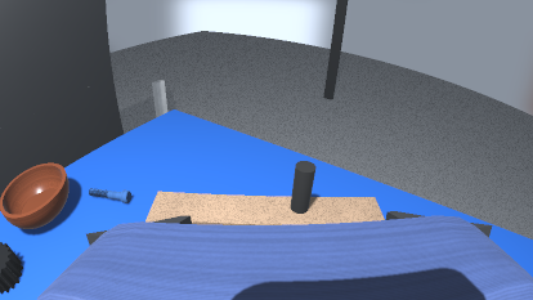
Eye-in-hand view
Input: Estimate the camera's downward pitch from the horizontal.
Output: 32°
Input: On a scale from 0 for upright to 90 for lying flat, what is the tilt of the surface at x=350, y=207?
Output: 90°
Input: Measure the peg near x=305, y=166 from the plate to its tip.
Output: 4.2 cm
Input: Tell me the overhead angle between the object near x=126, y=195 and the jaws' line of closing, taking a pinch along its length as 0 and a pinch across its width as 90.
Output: 0°
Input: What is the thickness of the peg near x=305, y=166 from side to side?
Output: 1.5 cm
